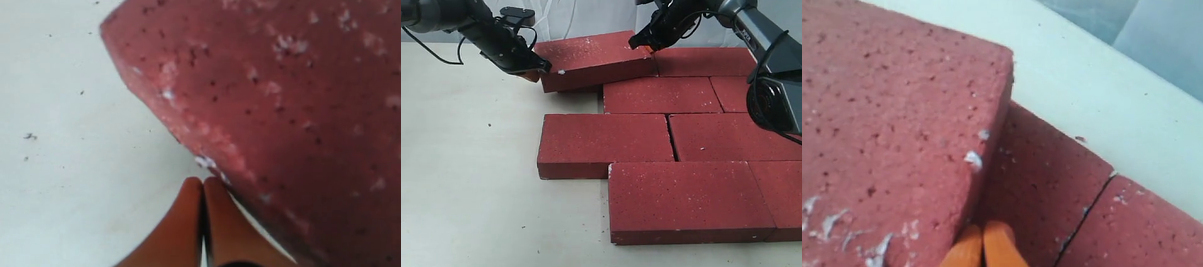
[request] Estimate how far the flat bricks at x=1115, y=243 sits to the left or right of the gripper tips. Roughly is fine. Use a full sentence.
[reply] The arm's lateral step to align the jaws with the flat bricks at x=1115, y=243 is 2 inches right.
[request] Is the flat bricks at x=1115, y=243 beyond where the jaws end up after a 2 inches advance along their pointing direction? Yes or no?
[reply] No
